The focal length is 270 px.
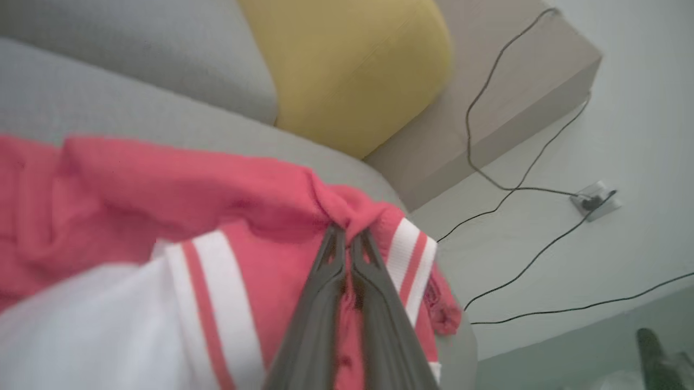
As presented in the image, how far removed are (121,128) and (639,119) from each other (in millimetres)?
1079

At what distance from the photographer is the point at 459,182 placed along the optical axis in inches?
36.25

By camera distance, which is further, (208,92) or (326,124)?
(326,124)

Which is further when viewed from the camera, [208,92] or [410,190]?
[410,190]

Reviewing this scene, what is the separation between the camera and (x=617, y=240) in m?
0.679

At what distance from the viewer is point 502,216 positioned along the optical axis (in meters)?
0.840

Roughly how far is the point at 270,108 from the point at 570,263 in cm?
90.0

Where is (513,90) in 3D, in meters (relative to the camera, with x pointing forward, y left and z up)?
(0.633, -0.404, 0.282)

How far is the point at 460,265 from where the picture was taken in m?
0.901

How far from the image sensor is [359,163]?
0.651 meters

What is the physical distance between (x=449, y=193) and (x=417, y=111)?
1.162 feet

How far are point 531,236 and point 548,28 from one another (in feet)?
1.820

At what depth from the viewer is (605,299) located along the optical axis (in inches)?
27.05

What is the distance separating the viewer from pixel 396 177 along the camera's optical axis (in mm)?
785

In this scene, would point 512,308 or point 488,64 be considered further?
point 512,308

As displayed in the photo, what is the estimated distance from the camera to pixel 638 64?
0.673 m

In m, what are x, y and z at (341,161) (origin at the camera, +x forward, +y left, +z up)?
(0.560, 0.011, 0.095)
